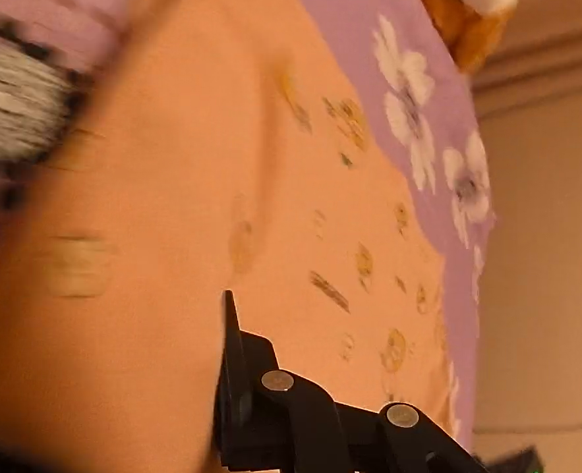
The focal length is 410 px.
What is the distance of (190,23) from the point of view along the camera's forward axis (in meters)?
0.12

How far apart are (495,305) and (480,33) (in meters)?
0.93

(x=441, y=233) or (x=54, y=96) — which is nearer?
(x=54, y=96)

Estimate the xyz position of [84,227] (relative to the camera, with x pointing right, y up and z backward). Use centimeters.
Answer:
(-4.1, 0.1, -7.4)

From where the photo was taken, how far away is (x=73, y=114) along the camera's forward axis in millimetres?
83

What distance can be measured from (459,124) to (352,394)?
0.60 metres

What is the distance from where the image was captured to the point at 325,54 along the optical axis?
8.30 inches

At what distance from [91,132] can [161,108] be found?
0.081 ft

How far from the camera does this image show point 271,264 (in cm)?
14.3

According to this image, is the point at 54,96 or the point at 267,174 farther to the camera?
the point at 267,174

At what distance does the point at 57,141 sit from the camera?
78 mm

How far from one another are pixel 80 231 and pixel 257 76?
0.10m

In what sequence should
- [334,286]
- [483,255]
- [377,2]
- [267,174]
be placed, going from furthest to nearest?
[483,255]
[377,2]
[334,286]
[267,174]

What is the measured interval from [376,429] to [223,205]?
7.4 cm

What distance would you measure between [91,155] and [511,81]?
5.782 feet

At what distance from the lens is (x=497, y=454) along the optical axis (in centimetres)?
96.1

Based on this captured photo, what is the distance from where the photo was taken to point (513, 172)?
1.41 m

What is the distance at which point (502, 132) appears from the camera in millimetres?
1519

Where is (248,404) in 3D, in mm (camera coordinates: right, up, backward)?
(-7, -35, -81)

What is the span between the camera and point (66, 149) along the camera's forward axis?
0.08 metres

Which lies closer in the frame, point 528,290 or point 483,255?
point 483,255

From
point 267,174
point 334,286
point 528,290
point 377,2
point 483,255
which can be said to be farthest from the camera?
point 528,290

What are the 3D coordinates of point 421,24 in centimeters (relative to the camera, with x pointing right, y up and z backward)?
(20.8, 30.0, -52.6)
